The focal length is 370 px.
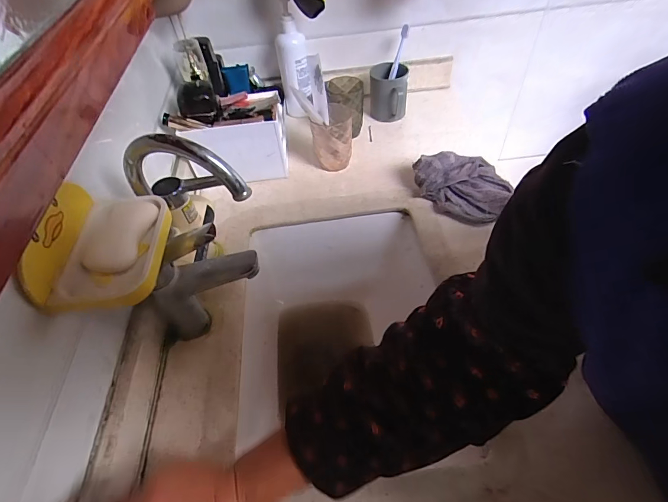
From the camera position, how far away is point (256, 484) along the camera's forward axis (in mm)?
323

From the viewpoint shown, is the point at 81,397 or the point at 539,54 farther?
the point at 539,54

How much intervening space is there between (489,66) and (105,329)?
0.925m

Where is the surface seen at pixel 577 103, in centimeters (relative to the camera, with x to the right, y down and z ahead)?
(62.0, -37.4, 94.8)

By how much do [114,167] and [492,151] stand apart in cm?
96.2

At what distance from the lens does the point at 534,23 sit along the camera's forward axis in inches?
32.17

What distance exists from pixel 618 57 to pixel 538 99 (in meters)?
0.173

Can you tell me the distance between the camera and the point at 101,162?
2.038ft

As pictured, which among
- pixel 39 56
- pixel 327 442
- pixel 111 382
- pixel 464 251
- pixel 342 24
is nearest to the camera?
pixel 39 56

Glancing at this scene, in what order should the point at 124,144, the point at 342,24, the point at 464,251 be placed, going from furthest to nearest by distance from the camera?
the point at 342,24 → the point at 124,144 → the point at 464,251

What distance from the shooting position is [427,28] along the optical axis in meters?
0.821

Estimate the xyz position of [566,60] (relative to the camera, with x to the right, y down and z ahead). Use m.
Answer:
(0.542, -0.444, 0.869)

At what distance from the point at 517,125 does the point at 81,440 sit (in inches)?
43.67

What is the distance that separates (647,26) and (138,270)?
110.1cm

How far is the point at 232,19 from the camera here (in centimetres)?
82.1

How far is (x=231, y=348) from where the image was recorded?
505 millimetres

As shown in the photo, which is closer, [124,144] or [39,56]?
[39,56]

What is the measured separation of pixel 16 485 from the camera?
289mm

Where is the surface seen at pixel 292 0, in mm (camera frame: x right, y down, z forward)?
(-79, -478, 711)

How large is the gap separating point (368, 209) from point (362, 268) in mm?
112

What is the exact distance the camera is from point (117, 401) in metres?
0.406

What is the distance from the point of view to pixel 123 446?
0.390 meters

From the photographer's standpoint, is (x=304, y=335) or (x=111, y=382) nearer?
(x=111, y=382)
